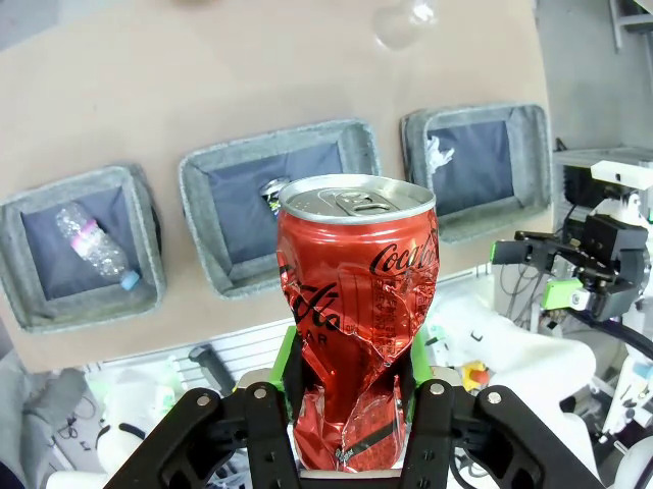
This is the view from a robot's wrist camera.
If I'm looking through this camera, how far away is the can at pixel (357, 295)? Approx. 11.3 cm
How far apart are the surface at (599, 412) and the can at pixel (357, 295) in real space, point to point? Approx. 223.3 cm
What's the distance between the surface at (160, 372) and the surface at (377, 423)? Approx. 76.6 cm
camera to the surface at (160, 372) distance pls Approx. 75.2 cm
